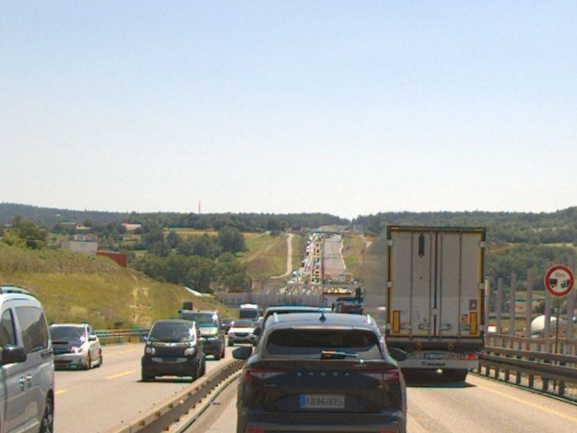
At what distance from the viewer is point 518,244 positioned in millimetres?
34450

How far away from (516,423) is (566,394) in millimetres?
8540

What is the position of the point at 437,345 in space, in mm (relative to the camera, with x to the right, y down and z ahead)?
(3884, 3178, 34319)

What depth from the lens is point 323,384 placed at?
1309 centimetres

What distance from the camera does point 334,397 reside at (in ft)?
43.2

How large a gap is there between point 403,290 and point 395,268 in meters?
0.64

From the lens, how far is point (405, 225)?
34.6 metres

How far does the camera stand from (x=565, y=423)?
68.4 ft

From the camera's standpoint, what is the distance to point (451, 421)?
816 inches

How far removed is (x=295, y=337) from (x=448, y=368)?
24643mm

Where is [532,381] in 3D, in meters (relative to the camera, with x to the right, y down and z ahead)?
(6.28, 4.05, 33.85)

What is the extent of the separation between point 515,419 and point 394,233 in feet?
42.3

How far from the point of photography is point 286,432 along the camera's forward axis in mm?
13004

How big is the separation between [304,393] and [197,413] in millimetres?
7903

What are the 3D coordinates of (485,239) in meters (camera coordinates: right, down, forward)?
(5.10, 0.56, 34.27)

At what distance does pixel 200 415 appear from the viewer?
70.8ft

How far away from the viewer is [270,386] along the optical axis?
1313cm
